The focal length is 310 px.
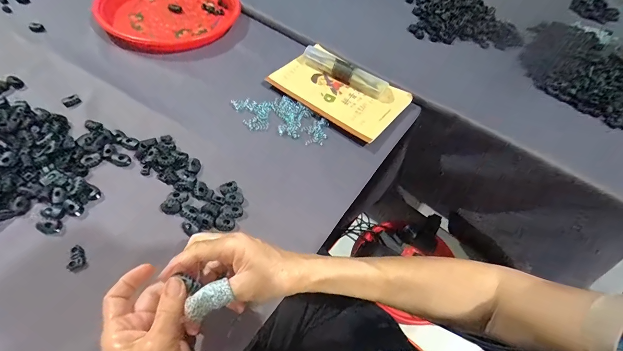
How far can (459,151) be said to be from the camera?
1.844 ft

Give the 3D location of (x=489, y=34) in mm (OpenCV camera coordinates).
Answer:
(388, -308, 682)

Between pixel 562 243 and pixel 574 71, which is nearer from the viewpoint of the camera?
pixel 562 243

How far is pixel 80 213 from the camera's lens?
363 mm

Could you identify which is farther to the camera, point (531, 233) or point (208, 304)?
point (531, 233)

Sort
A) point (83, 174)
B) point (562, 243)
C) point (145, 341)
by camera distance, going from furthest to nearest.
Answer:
1. point (562, 243)
2. point (83, 174)
3. point (145, 341)

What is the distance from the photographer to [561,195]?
0.497m

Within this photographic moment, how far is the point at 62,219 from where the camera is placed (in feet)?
1.168

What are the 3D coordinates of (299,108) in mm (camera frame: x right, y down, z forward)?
(-19, -107, 504)

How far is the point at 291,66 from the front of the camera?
559mm

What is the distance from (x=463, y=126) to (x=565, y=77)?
0.265m

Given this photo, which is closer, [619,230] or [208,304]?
[208,304]

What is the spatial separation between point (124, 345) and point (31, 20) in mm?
663

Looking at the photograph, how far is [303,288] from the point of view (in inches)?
12.11

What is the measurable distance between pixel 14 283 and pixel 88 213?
9.1cm

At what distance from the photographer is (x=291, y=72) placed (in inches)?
21.48

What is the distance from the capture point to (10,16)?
0.572m

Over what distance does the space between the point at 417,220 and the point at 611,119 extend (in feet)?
1.381

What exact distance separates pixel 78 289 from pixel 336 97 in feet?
1.384

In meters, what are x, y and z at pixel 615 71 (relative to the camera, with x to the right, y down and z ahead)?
(0.617, -0.210, 0.634)

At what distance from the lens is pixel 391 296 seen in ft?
1.071

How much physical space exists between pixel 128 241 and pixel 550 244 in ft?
2.140

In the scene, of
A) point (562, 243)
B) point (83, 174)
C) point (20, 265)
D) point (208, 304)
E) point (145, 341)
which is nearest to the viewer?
point (145, 341)
